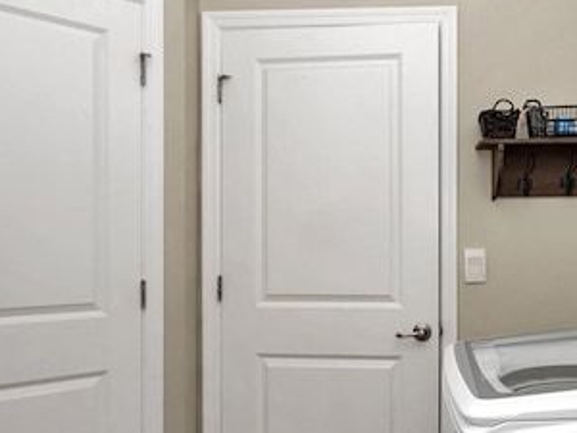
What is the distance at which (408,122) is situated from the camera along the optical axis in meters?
1.98

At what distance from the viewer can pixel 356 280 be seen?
2024 mm

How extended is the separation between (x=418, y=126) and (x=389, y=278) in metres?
0.59

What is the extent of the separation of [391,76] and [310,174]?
1.59ft

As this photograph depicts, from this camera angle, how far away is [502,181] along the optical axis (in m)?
1.91

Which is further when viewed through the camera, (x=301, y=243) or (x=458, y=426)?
(x=301, y=243)

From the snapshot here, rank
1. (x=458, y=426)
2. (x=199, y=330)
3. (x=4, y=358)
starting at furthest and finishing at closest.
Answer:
1. (x=199, y=330)
2. (x=4, y=358)
3. (x=458, y=426)

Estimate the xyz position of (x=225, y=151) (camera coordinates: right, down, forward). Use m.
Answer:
(-0.22, -0.25, 2.18)

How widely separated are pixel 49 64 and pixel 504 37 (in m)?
1.57

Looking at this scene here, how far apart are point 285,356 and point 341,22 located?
1.31m

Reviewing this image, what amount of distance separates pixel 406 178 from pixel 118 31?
1.11 metres

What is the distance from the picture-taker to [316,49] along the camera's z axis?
6.87ft

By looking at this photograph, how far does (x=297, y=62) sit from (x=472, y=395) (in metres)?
1.51

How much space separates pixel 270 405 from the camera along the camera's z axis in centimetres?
210

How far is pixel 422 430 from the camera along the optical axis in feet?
6.31

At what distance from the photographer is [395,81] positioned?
2007 millimetres

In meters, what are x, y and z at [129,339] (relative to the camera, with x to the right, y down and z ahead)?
(-0.52, 0.43, 1.96)

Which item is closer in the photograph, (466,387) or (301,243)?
(466,387)

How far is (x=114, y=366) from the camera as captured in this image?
194 cm

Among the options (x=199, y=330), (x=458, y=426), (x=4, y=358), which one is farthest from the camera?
(x=199, y=330)

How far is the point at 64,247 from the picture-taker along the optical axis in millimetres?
1883

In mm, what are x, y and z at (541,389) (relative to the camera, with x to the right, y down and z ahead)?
(525, 359, 1011)
